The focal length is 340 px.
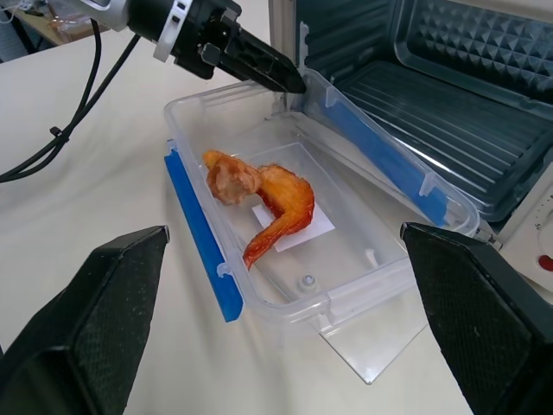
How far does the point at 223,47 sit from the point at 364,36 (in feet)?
0.67

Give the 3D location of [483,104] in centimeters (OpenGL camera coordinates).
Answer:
(22.9, 11.0, -36.4)

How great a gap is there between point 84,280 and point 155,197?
0.28m

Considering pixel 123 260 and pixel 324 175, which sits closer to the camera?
pixel 123 260

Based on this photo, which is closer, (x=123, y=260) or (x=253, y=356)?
(x=123, y=260)

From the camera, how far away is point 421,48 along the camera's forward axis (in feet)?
1.36

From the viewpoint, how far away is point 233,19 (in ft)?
0.85

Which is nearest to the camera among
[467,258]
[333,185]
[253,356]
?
[467,258]

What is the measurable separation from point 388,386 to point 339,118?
218 millimetres

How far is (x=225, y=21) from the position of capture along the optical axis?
250mm

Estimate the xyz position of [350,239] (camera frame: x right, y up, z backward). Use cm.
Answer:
(6.6, -2.7, -28.3)

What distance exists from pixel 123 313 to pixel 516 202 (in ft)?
0.91

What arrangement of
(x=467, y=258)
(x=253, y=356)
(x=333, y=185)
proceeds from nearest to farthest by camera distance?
(x=467, y=258), (x=253, y=356), (x=333, y=185)

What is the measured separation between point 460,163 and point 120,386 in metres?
0.32

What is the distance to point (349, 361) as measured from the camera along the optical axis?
0.23m

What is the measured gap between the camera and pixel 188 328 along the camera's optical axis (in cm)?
24.4

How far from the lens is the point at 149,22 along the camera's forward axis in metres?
0.25

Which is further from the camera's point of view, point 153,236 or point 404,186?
point 404,186

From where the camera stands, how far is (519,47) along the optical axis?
34.5cm

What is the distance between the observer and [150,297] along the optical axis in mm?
87

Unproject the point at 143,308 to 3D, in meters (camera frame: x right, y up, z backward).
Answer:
(-0.031, -0.025, -0.082)

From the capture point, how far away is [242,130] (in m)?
0.36

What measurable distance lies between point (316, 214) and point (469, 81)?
258 millimetres
